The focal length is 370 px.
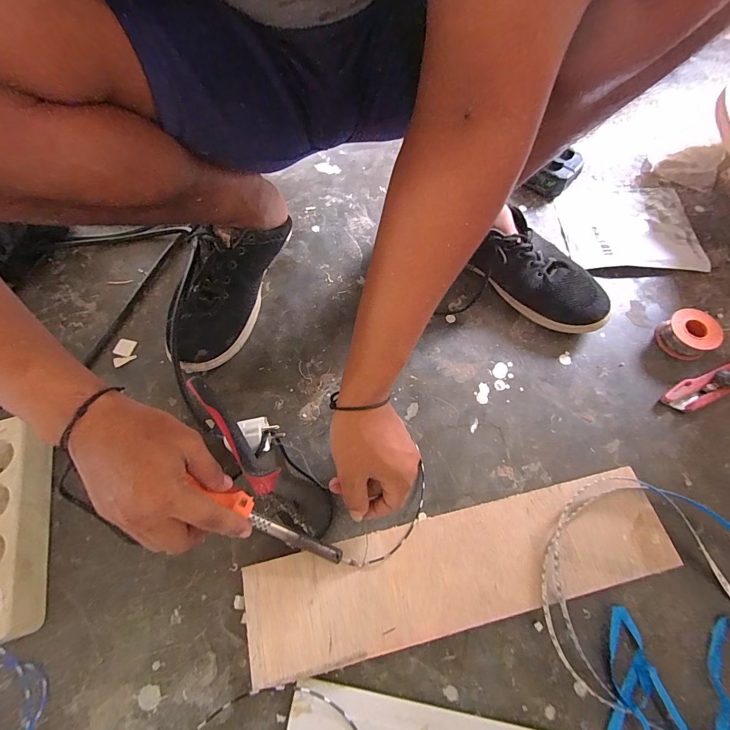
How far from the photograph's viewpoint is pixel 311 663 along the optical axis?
12.40 inches

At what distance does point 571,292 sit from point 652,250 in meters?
0.188

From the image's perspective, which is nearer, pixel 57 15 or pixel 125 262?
pixel 57 15

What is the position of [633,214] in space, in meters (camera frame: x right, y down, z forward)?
(0.407, -0.228, 0.561)

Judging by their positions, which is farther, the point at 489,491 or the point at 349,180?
the point at 349,180

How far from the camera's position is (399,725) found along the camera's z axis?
30.7 cm

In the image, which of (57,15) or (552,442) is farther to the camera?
(552,442)

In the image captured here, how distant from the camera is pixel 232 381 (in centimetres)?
44.4

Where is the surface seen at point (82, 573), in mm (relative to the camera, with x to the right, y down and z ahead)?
(-274, 202, 359)

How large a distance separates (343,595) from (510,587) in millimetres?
153

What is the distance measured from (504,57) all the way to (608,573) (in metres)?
0.412

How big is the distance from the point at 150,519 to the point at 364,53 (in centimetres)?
40.5

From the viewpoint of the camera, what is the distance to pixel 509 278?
46.2cm

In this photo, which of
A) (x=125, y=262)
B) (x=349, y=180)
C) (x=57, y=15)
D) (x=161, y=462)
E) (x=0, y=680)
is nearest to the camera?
(x=57, y=15)

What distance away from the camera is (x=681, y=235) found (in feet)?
1.785

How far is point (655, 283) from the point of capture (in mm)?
513

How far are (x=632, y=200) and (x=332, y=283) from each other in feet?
1.586

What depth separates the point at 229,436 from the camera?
36.5 centimetres

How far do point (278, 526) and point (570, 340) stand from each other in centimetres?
40.7

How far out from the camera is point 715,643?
1.092 feet

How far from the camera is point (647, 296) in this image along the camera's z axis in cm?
50.2

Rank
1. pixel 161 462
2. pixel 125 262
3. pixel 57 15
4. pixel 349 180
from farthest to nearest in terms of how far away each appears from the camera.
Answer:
pixel 349 180 > pixel 125 262 > pixel 161 462 > pixel 57 15

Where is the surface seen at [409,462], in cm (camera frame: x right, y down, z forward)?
(3.8, 8.3, 31.6)
